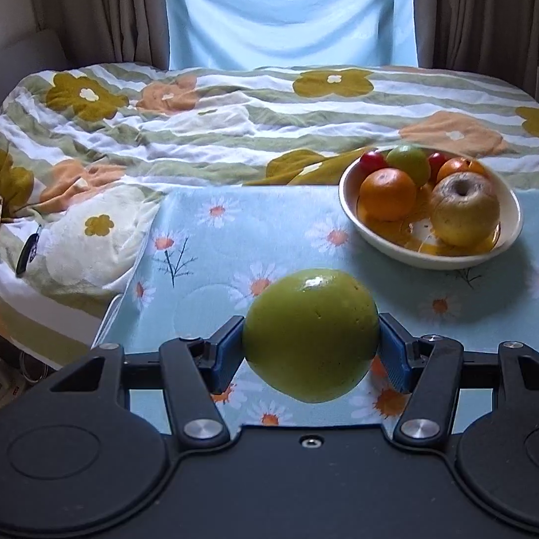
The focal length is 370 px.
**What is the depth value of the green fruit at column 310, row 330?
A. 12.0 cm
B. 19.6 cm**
A

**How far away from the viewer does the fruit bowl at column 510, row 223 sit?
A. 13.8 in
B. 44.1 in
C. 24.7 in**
A

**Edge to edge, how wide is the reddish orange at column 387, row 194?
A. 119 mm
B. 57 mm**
B

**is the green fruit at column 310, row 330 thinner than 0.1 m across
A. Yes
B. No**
A

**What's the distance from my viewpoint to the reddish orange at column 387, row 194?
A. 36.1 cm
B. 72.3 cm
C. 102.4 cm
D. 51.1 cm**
A

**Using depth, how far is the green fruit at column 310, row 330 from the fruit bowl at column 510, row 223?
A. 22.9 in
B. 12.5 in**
B

